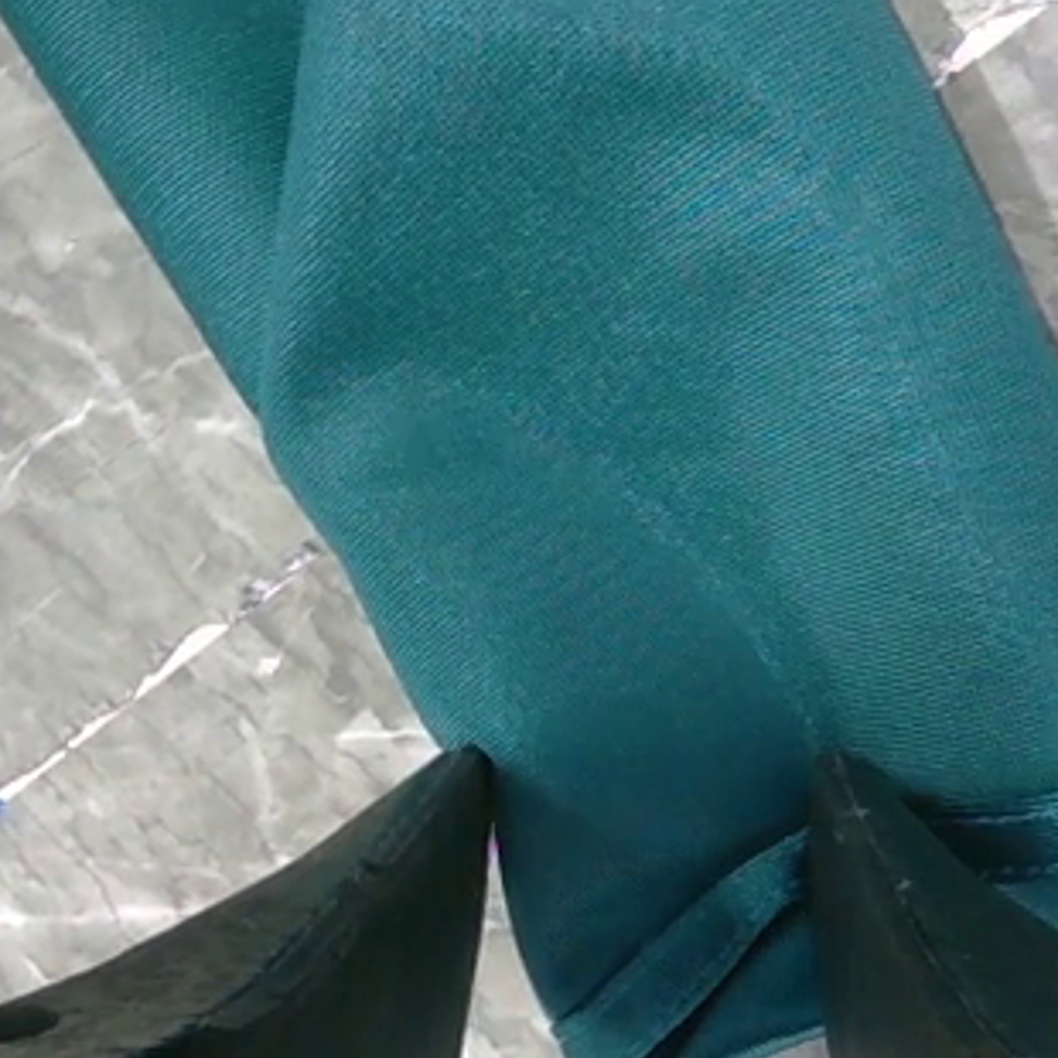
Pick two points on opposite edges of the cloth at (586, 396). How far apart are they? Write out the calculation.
Real span ~ 7.4 cm
Edge pixels: (328, 540), (973, 182)
Span in the image = sqrt((973 - 328)**2 + (540 - 182)**2) = 738 px
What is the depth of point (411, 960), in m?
0.115
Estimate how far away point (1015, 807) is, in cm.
13.1
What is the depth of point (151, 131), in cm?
13.5
